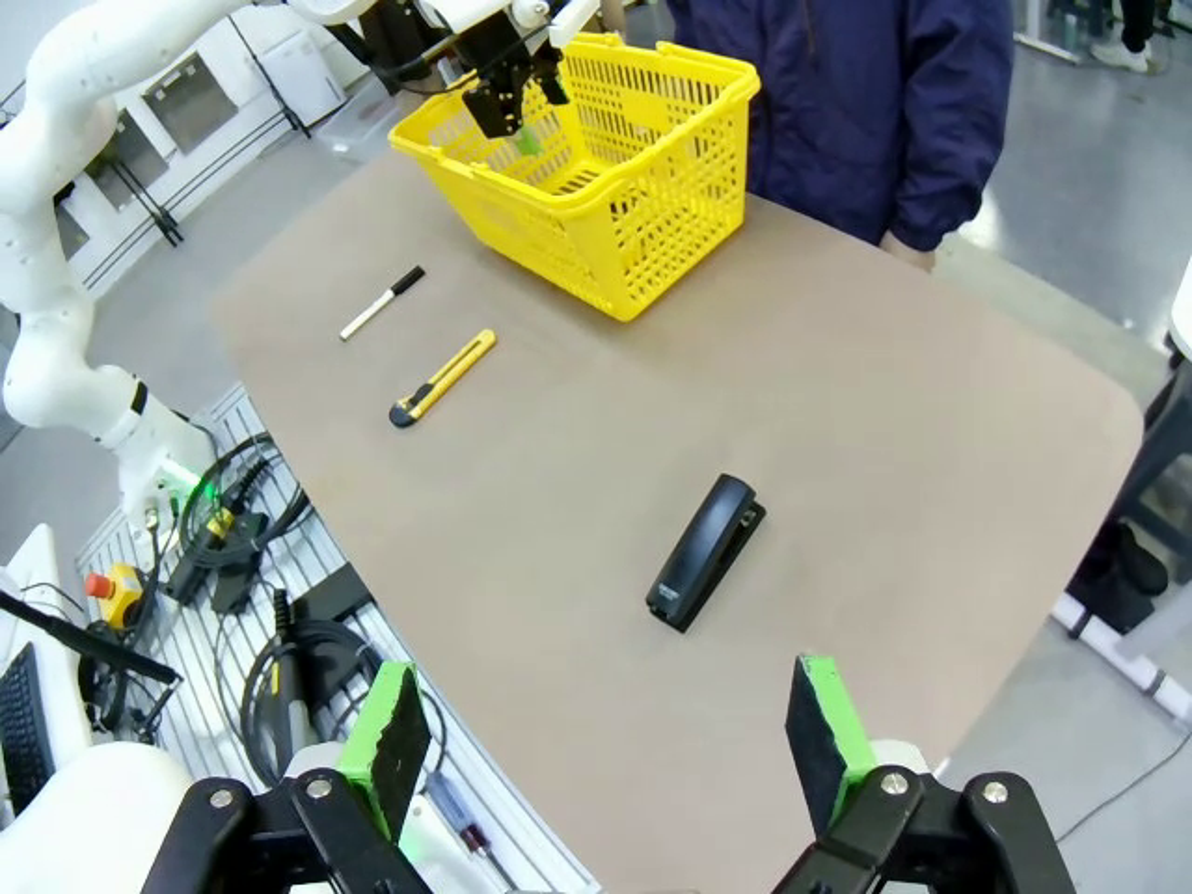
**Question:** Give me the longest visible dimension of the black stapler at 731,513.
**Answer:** About 11.5 centimetres

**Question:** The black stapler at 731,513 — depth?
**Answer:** About 48.2 centimetres

